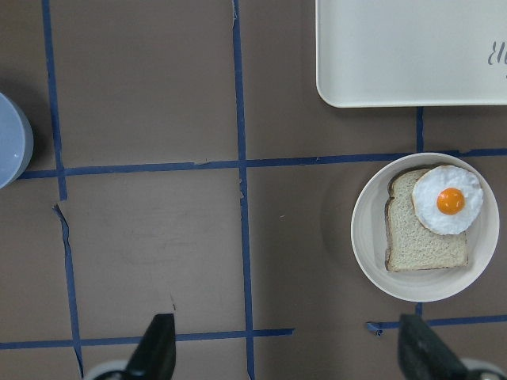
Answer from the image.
Counting only the direction the gripper points, the bread at (416, 248) is ahead of the jaw tips by 327 millimetres.
The arm's lateral step to align the jaws with the plate at (433, 284) is 229 millimetres right.
The gripper's remaining advance to be level with the plate at (433, 284) is 334 millimetres.
The lateral correction needed for the bread at (416, 248) is to the right.
